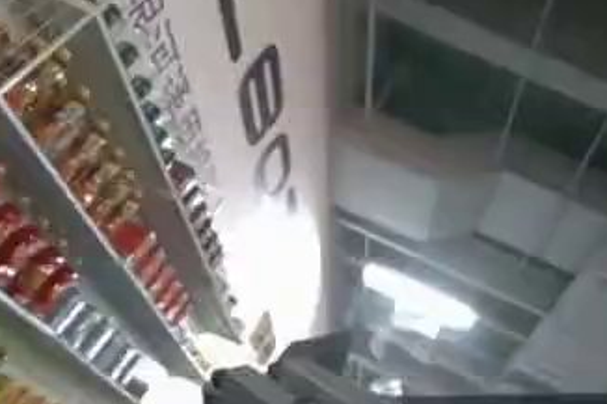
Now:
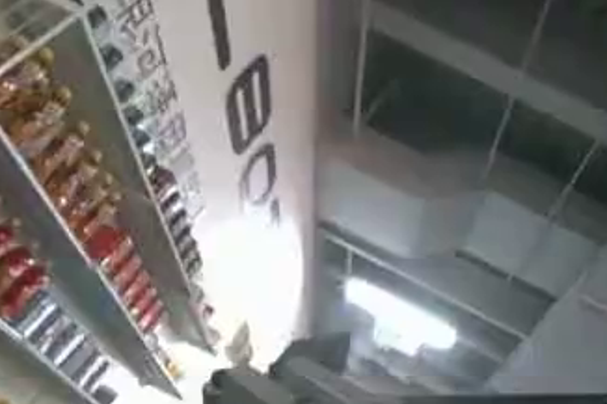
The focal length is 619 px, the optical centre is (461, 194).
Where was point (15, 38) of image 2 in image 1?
[34, 40]
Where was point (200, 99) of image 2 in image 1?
[213, 92]
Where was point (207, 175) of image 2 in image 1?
[224, 168]
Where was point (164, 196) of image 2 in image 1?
[184, 190]
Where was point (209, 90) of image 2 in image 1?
[222, 83]
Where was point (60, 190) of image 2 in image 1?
[84, 189]
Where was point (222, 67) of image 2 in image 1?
[234, 59]
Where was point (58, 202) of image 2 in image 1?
[83, 200]
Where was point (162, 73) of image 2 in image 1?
[175, 68]
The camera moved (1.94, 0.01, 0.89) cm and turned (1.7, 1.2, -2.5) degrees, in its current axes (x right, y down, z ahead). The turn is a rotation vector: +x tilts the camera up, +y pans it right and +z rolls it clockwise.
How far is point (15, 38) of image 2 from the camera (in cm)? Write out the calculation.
In image 1: (34, 40)
Lens distortion: too large to triangulate
Estimated depth: about 152.8 cm
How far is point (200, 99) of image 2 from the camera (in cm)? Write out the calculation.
In image 1: (213, 92)
Lens distortion: small
Corrected for the turn = (213, 92) rotated by (-1.7, -1.2, 2.5) degrees = (203, 99)
Shift in x = 203 - 200 = 3 px, too small to triangulate
Estimated depth: about 319.5 cm
